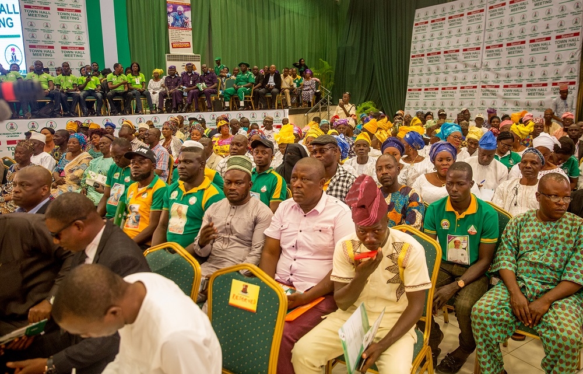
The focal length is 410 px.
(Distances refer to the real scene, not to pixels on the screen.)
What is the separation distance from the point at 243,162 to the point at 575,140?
625cm

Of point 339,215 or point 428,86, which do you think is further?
point 428,86

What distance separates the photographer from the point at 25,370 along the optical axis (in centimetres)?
180

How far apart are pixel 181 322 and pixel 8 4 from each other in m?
13.8

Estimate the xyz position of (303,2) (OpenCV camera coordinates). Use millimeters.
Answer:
(521, -8050, 18062)

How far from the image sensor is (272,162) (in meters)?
6.33

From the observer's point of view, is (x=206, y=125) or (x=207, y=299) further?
(x=206, y=125)

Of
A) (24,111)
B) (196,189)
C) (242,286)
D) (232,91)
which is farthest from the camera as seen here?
(232,91)

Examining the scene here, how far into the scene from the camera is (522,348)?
119 inches

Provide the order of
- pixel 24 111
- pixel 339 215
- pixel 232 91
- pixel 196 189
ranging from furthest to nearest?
pixel 232 91 → pixel 24 111 → pixel 196 189 → pixel 339 215

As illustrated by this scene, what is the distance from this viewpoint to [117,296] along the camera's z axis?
1291 mm

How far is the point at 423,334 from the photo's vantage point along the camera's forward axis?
236cm

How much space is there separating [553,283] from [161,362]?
2.27 meters

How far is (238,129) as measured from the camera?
30.5 ft

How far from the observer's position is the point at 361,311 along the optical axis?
1.72 metres

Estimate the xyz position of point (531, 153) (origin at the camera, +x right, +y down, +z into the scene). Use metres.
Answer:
(2.07, -0.29, 3.58)

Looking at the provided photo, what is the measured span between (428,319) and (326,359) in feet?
2.14

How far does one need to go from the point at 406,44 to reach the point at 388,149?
1253 cm

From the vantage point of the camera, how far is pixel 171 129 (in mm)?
7906

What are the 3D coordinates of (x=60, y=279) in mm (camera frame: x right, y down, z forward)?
(-1218, 485, 2186)

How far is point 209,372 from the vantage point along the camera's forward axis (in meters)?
1.37

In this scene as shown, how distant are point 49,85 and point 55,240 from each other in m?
10.7
